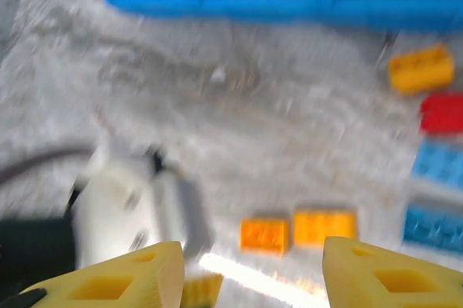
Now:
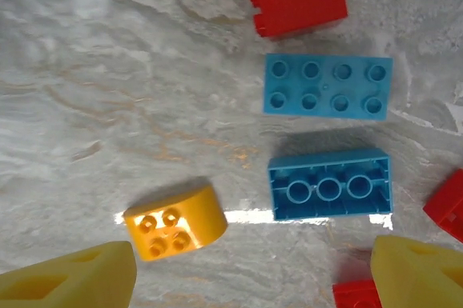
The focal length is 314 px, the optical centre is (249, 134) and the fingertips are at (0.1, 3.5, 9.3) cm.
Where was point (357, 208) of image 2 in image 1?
out of view
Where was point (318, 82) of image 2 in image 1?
[453, 165]
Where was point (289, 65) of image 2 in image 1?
[436, 150]
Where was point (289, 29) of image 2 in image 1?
[443, 130]
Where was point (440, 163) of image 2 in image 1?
out of view
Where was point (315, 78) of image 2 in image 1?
[451, 163]
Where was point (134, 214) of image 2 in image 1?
[305, 211]
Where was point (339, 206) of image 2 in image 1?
[451, 247]
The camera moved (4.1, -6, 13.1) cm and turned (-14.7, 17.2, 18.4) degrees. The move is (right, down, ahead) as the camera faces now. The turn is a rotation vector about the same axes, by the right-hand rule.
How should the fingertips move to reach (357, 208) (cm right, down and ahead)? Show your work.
Match in image 1: out of view, so can't triangulate
Estimated depth ≈ 16.8 cm
Right of the camera = (x − centre x) × depth ÷ focal length = (357 − 249) × 16.8 ÷ 314 = 5.8 cm
Down from the camera = (y − centre y) × depth ÷ focal length = (208 − 134) × 16.8 ÷ 314 = 4.0 cm
Offset = (right, down, depth) − fingertips = (5.8, 4.0, 16.8) − (0.1, 3.5, 9.3) = (5.7, 0.5, 7.5) cm
If I closed now, would that point be between the fingertips? no
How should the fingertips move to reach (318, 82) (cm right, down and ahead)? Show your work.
Match in image 1: (453, 165)
Lens distortion: small
With the camera's turn undone = (453, 165) rotated by (14.7, -17.2, -18.4) degrees = (330, 40)
Parallax in y = 40 − 82 = -42 px
Pixels from centre = 40 − 134 = -94 px
Depth = (focal length × move down − pixels from centre × move ahead) ÷ parallax = (314 × (-6) − (-94) × 13.1) ÷ (-42) = (-1884 − (-1231.4)) ÷ (-42) = -652.6 ÷ (-42) = 15.5 cm
Right of the camera = (x − centre x) × depth ÷ focal length = (318 − 249) × 15.5 ÷ 314 = 3.4 cm
Down from the camera = (y − centre y) × depth ÷ focal length = (82 − 134) × 15.5 ÷ 314 = -2.6 cm
Offset = (right, down, depth) − fingertips = (3.4, -2.6, 15.5) − (0.1, 3.5, 9.3) = (3.3, -6.1, 6.2) cm
If I closed now, would that point be between the fingertips? no
